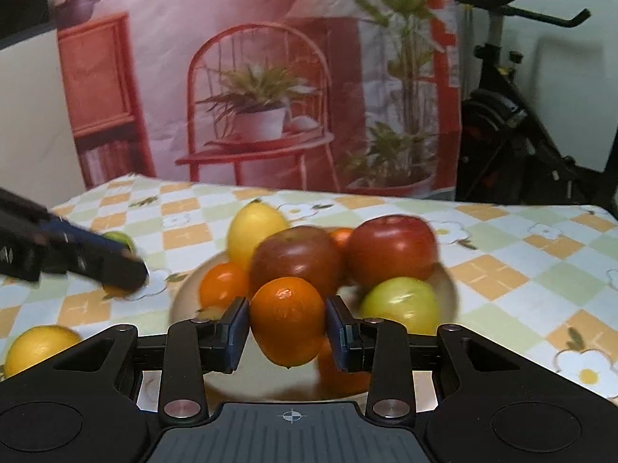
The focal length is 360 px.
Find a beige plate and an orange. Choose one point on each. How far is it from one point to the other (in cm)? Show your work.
Beige plate: pixel (257, 379), depth ≈ 19.0 cm
Orange: pixel (286, 313), depth ≈ 13.4 cm
Gap across the image ≈ 5.8 cm
Depth gap = 19.0 − 13.4 = 5.6 cm
Total distance = √(gap across the image² + depth gap²) = √(5.8² + 5.6²) = 8.1 cm
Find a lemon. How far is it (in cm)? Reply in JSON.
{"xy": [35, 345], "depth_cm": 15.6}
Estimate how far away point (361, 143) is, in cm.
106.4
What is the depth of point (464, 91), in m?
1.150
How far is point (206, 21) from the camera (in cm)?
80.5
